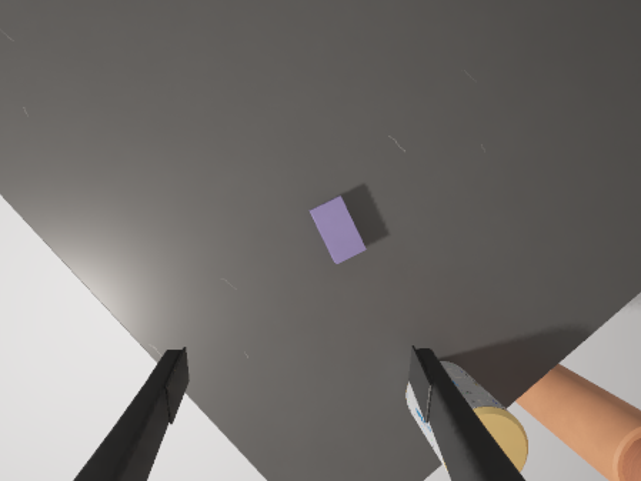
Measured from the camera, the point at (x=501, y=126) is 438 millimetres away.
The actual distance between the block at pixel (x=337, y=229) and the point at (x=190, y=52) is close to 235 millimetres.
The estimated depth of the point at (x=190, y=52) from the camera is 404 millimetres.
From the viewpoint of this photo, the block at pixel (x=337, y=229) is 404 millimetres away.
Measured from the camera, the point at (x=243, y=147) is 417 millimetres away.
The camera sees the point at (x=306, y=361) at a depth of 441 millimetres.
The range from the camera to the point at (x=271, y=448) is 445 millimetres.
